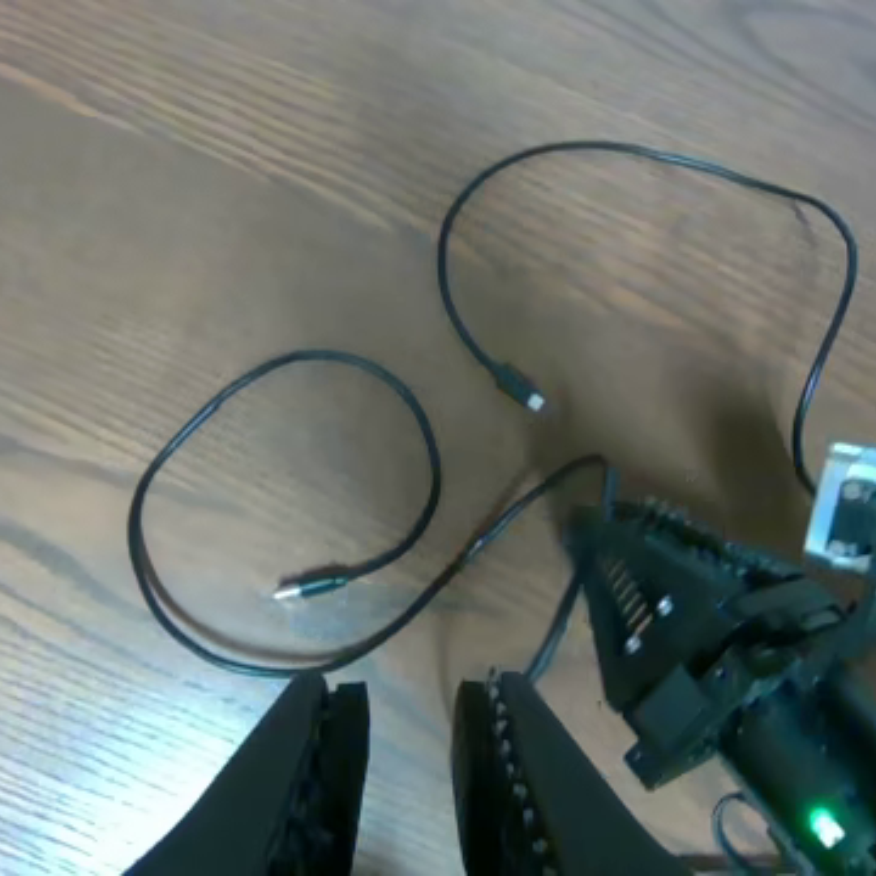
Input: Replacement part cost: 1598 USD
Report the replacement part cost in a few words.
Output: 1598 USD
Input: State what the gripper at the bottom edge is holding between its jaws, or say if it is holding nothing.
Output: Nothing
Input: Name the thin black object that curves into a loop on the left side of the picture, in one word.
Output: Cable
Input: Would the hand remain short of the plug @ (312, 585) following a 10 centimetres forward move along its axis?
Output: yep
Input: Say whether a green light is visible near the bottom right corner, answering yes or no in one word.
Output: Yes
